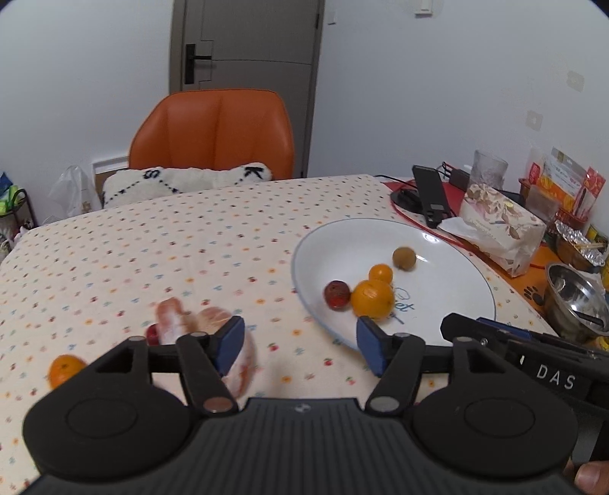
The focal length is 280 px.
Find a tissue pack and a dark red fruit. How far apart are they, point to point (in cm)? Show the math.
Tissue pack: pixel (502, 229), depth: about 32.6 cm
Dark red fruit: pixel (337, 295), depth: about 24.6 cm
Gap in the image plane: about 26.3 cm
Depth gap = 32.6 - 24.6 = 8.0 cm
Straight-line distance = sqrt(gap in the image plane^2 + depth gap^2) = sqrt(26.3^2 + 8.0^2) = 27.5 cm
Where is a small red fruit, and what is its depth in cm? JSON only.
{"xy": [153, 335], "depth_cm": 19.7}
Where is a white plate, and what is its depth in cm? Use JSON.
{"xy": [449, 248], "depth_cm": 30.5}
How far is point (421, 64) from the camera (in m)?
0.851
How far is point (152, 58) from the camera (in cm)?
108.2
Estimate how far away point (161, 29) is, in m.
1.002
